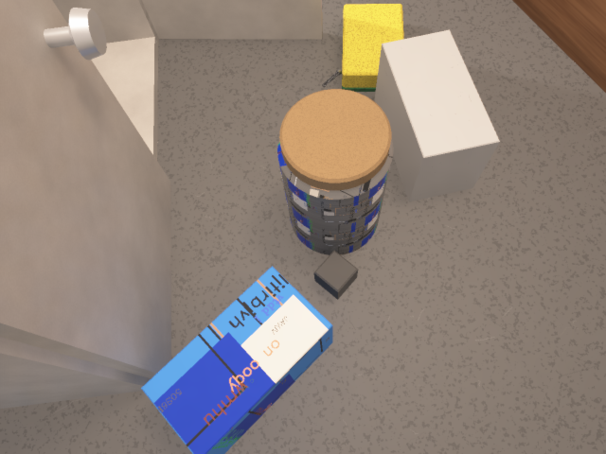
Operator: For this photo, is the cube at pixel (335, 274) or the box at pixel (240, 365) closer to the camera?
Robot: box
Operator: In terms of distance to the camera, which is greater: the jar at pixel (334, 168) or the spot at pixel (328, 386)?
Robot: spot at pixel (328, 386)
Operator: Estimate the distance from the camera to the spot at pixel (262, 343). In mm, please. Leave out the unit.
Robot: 340
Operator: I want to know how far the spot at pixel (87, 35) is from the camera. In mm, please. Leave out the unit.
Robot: 257
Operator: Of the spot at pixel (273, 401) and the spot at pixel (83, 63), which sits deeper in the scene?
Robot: spot at pixel (273, 401)
